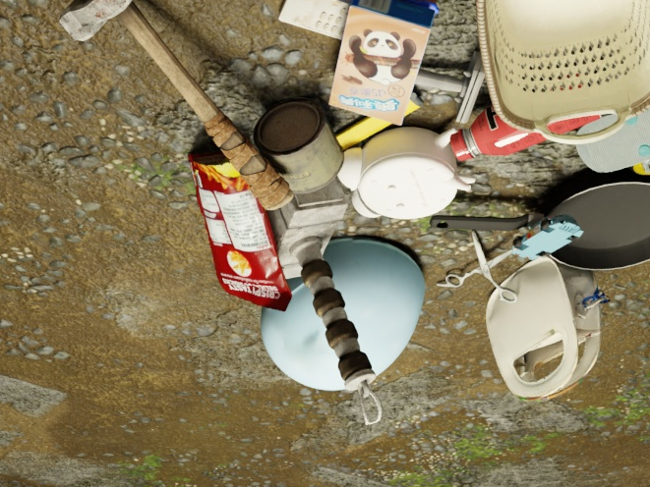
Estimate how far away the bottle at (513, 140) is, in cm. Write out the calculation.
Opposite edges: (450, 137), (601, 116)
True span ~ 17.9 cm
Apparent span = sqrt((601 - 450)**2 + (137 - 116)**2) = 152 px
Focal length ~ 900 px
Depth = focal length * true span / apparent span = 900 * 17.9 / 152 = 106.0 cm
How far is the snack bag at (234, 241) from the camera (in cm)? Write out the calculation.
Opposite edges: (213, 152), (259, 305)
True span ~ 20.3 cm
Apparent span = sqrt((259 - 213)**2 + (305 - 152)**2) = 160 px
Depth = focal length * true span / apparent span = 900 * 20.3 / 160 = 114.2 cm
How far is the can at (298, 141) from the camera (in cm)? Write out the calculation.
Opposite edges: (276, 105), (318, 190)
True span ~ 11.2 cm
Apparent span = sqrt((318 - 276)**2 + (190 - 105)**2) = 95 px
Depth = focal length * true span / apparent span = 900 * 11.2 / 95 = 106.1 cm
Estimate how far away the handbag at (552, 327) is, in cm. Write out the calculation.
Opposite edges: (543, 255), (543, 398)
True span ~ 21.2 cm
Apparent span = 398 - 255 = 143 px
Depth = focal length * true span / apparent span = 900 * 21.2 / 143 = 133.4 cm
